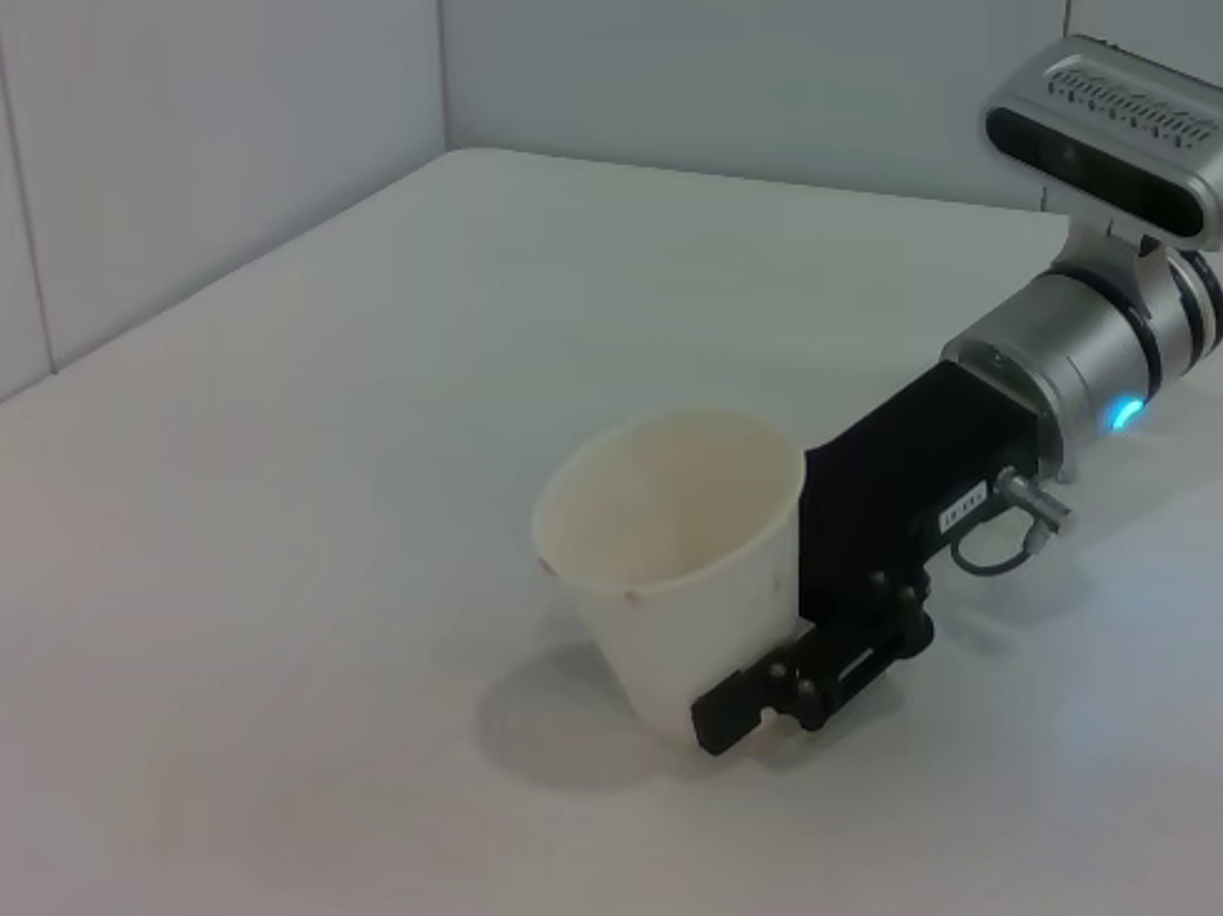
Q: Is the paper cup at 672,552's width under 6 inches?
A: yes
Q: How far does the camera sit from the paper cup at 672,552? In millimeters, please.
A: It's about 446 millimeters away.
